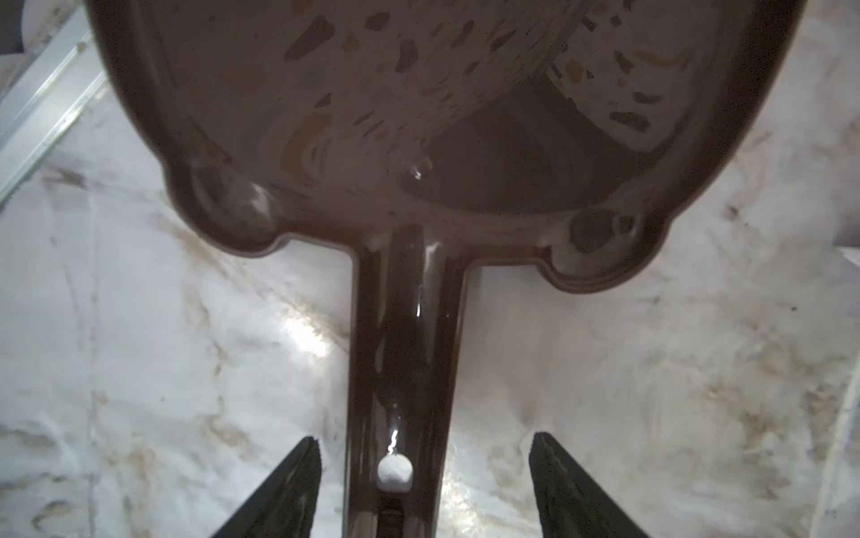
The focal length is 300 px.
Q1. Determine the lateral and vertical displacement of the end effector required to align it with the dustpan at (405,140) in the gripper's own frame. Measure in inches.
A1. Left 0 inches, up 3 inches.

Q2. Would a 2.9 inches advance of the TCP along its approach vector fall short of the dustpan at (405,140)? Return a boolean.
A2. False

